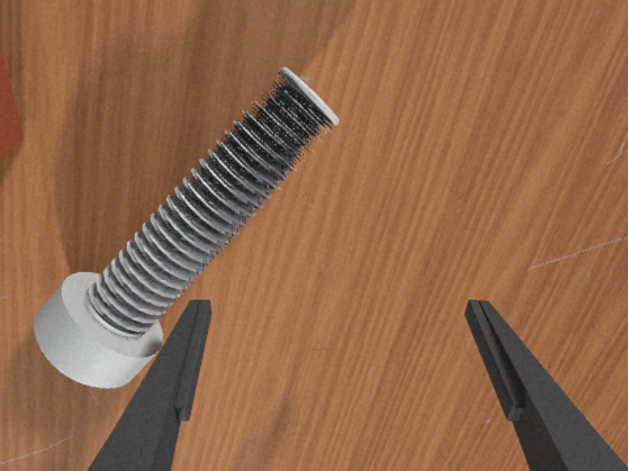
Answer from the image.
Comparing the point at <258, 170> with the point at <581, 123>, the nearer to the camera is the point at <258, 170>.
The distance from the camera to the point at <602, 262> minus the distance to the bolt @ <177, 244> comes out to 68 millimeters.
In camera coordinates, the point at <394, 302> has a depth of 167 millimeters.
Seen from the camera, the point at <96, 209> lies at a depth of 129 millimeters.
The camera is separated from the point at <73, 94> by 117 millimeters.
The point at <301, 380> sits 171 millimeters from the camera.
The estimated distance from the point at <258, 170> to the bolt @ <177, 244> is 27 millimeters.
